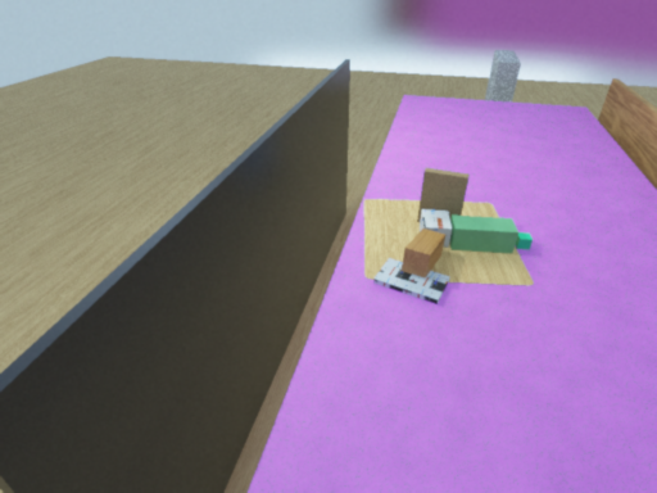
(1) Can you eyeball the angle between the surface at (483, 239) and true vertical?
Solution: 0°
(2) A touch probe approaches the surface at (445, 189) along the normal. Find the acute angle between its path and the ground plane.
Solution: 0°
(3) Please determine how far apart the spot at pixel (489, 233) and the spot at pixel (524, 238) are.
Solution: 8.4 cm
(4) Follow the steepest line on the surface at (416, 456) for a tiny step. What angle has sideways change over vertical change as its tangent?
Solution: 90°
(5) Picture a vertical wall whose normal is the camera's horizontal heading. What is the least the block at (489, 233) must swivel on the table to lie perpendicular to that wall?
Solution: 84°
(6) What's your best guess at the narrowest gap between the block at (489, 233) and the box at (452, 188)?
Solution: 2.7 cm
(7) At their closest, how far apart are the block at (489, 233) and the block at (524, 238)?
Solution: 1.4 cm
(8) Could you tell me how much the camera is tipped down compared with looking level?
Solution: 34°
